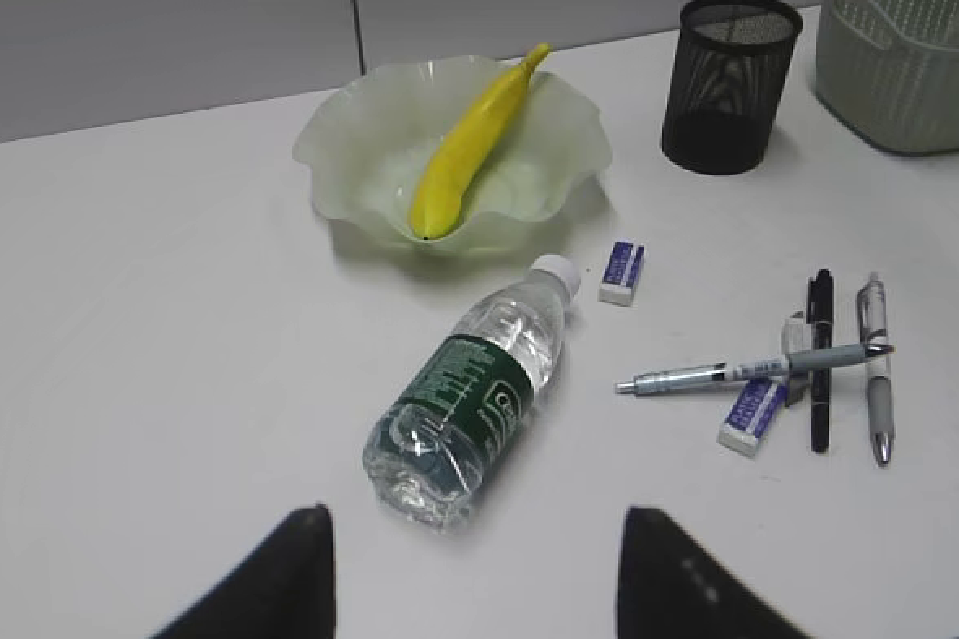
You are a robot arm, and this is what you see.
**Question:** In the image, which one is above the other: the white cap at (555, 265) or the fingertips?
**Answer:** the white cap at (555, 265)

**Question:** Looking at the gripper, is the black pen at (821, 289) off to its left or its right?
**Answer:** right

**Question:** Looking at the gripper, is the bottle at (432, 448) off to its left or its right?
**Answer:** left

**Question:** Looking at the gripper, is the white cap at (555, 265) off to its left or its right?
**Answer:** right

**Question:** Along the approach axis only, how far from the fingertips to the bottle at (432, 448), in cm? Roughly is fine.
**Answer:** around 22 centimeters

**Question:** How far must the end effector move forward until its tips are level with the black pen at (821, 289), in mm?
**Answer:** around 374 millimeters

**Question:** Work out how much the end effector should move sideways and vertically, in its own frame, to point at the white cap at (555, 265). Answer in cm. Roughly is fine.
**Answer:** right by 5 centimeters, down by 4 centimeters

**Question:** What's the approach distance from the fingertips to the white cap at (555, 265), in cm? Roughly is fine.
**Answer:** around 33 centimeters

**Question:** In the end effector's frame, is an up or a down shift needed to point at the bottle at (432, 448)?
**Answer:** down

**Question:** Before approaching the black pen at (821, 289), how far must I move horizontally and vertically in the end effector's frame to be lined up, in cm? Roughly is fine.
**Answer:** right by 22 centimeters, down by 7 centimeters

